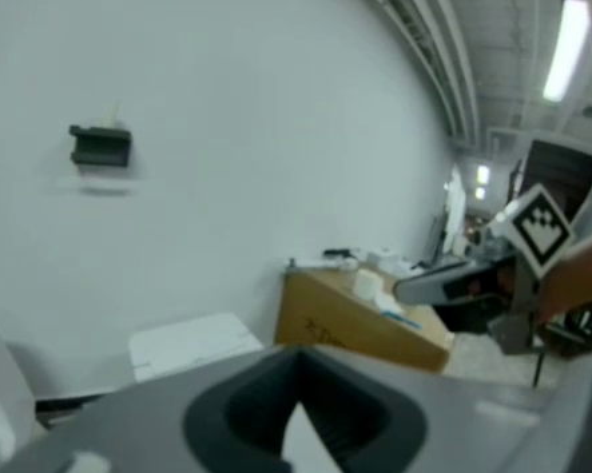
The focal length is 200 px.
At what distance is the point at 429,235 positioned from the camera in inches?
115.12

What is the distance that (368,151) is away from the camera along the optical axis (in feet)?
4.120

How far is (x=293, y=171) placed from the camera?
0.917m

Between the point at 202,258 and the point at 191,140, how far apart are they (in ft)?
1.419

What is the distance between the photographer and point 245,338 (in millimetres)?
635

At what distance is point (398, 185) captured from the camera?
66.40 inches

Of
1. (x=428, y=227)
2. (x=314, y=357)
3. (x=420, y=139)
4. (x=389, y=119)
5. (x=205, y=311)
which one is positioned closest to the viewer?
(x=314, y=357)

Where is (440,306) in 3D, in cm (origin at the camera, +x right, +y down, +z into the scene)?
(16.4, 7.8, 19.1)

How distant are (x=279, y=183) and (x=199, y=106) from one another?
0.447 metres

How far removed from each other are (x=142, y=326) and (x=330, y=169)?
1.155 meters

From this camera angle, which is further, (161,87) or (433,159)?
(433,159)

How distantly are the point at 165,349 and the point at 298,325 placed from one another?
0.638 metres

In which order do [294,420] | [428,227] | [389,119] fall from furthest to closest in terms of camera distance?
[428,227], [389,119], [294,420]

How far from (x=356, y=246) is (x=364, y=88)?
3.517ft

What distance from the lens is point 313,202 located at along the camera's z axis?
3.459 feet

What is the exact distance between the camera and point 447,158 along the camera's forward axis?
265.9cm

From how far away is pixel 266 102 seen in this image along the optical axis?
731 millimetres

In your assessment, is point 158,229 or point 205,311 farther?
point 205,311

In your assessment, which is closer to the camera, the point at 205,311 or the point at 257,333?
the point at 205,311

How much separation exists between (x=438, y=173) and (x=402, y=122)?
1533 mm

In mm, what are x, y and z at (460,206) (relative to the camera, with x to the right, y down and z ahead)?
(3512, -689, 3602)

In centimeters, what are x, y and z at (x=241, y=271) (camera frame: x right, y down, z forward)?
(-24.6, 15.8, 87.2)

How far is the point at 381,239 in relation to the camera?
5.651 ft
